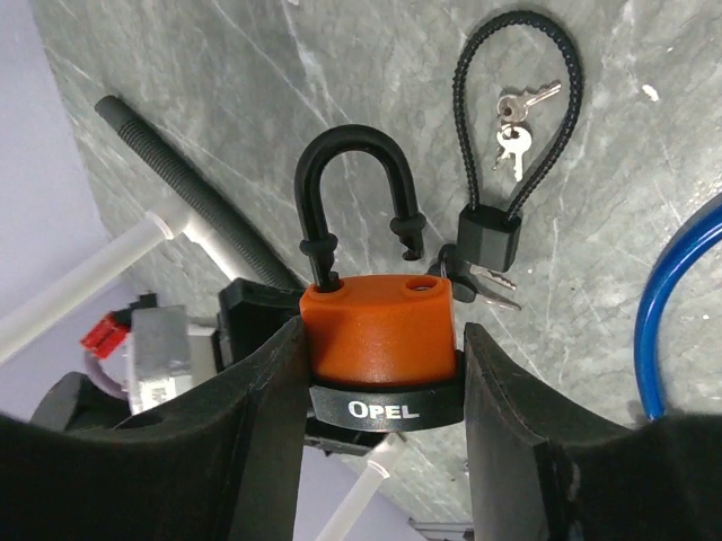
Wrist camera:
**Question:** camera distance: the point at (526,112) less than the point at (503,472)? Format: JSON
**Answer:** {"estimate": false}

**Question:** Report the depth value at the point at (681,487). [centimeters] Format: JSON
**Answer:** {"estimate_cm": 3.1}

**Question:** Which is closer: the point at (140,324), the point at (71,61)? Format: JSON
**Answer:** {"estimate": "point at (140,324)"}

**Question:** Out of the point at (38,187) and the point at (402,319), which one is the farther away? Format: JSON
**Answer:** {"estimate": "point at (38,187)"}

